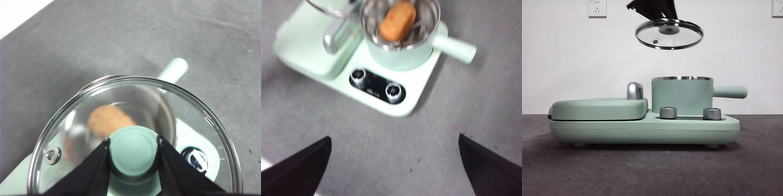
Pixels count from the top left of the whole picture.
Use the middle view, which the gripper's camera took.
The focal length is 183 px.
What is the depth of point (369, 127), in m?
0.425
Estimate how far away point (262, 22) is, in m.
0.560
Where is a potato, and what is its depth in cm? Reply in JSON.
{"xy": [397, 21], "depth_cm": 35.2}
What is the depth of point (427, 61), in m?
0.413
